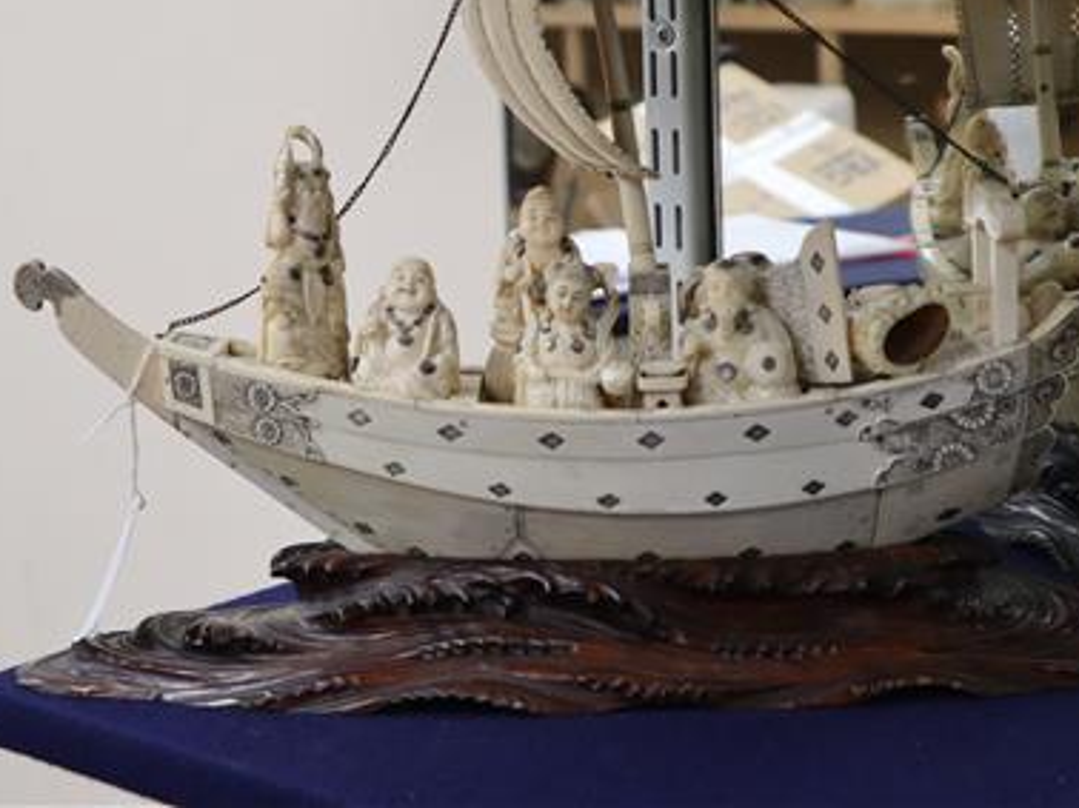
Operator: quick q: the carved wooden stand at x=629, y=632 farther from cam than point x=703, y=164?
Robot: nope
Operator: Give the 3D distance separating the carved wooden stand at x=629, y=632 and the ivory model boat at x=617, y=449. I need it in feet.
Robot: 0.3
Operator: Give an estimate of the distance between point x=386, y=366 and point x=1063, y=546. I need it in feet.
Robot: 1.3
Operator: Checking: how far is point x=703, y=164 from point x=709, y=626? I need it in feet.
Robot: 1.0
